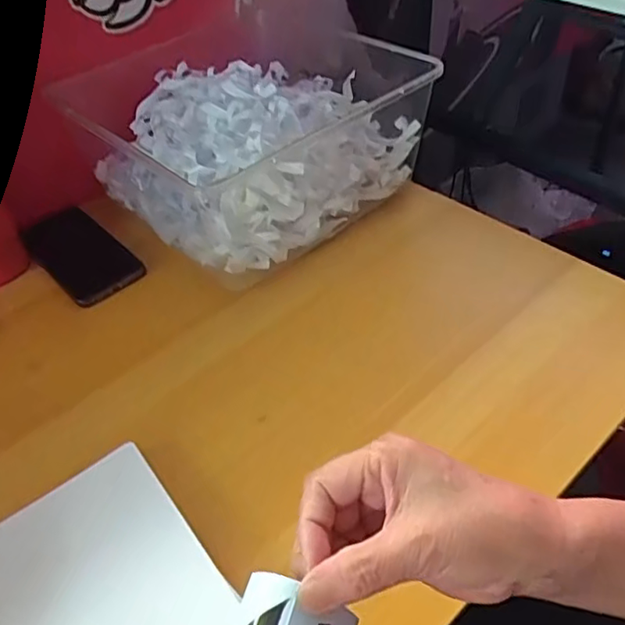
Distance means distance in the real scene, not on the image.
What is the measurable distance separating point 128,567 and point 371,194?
430 mm

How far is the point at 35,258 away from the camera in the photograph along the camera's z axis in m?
0.63

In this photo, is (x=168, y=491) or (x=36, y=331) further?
(x=36, y=331)

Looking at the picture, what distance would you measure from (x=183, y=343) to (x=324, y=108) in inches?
11.05

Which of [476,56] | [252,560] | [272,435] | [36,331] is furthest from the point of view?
[476,56]

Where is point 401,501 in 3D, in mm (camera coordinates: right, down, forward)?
(40, 84, 268)

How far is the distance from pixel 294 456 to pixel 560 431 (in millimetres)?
210

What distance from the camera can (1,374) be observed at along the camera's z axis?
0.53m

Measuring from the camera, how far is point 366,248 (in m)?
0.60

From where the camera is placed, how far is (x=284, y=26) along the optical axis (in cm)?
79.4

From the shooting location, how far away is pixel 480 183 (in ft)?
4.28

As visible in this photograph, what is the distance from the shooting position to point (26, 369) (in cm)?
53.5

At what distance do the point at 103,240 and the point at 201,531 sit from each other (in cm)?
36.5

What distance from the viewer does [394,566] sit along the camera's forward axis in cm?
24.9

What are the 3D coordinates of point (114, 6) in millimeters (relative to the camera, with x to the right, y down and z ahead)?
(-203, -314, 615)

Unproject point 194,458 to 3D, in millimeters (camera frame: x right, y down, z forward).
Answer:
(-90, 111, 454)

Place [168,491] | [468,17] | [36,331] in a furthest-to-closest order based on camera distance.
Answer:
[468,17], [36,331], [168,491]

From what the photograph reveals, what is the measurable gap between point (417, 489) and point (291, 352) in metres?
0.26

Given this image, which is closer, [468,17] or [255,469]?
[255,469]

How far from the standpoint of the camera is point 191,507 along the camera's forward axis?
41.6cm

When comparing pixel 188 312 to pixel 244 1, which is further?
pixel 244 1

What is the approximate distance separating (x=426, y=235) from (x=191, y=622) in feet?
1.34

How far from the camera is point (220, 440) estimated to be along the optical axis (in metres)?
0.47
